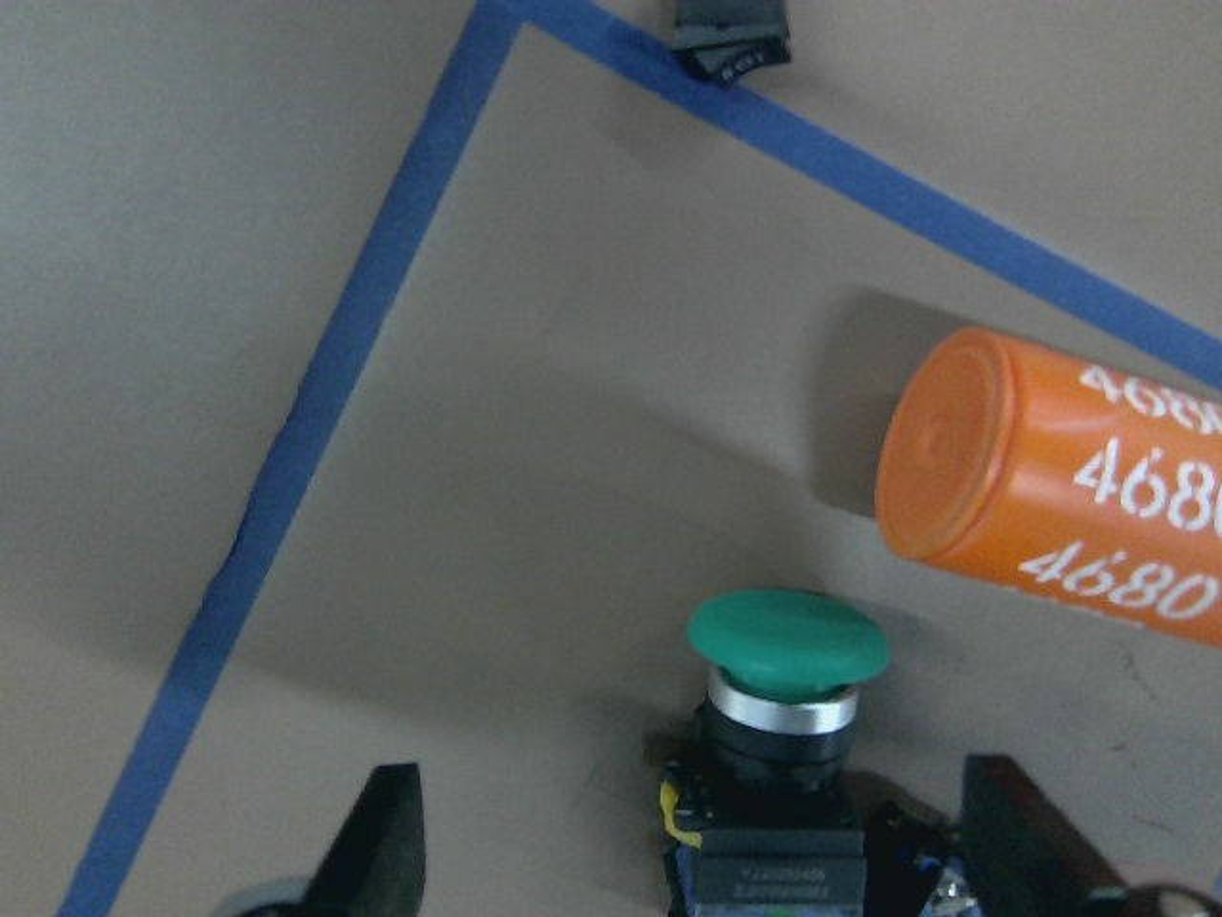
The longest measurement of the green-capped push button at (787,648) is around 0.036 m.
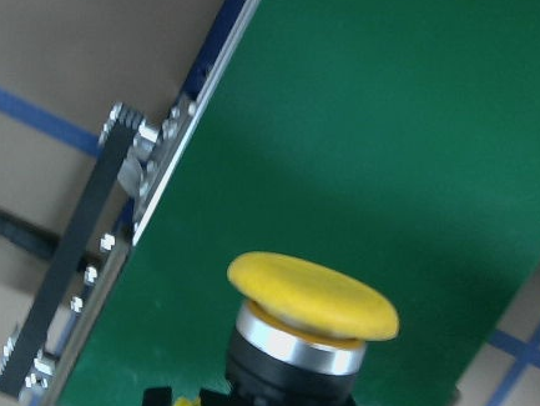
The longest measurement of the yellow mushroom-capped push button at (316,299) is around 0.040 m.
